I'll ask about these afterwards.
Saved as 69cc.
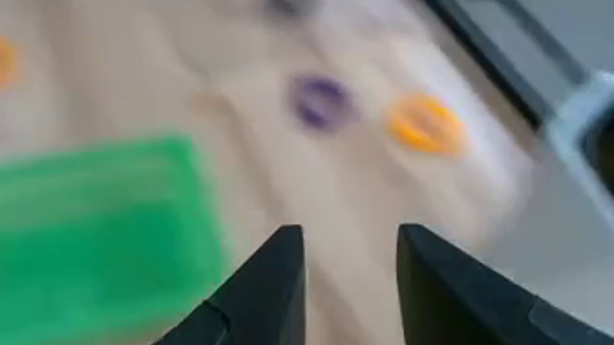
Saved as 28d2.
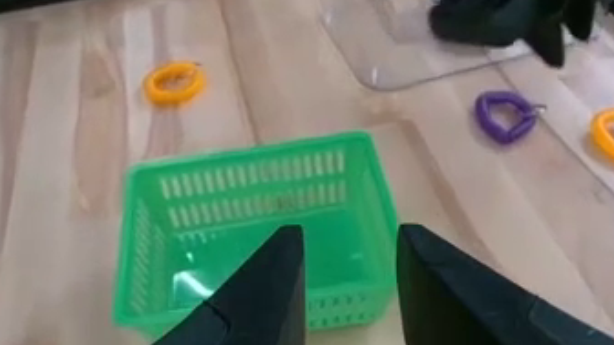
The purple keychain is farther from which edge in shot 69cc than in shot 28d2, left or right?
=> Right
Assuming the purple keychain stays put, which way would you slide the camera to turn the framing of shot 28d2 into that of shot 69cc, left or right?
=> Right
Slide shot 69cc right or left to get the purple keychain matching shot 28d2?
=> Right
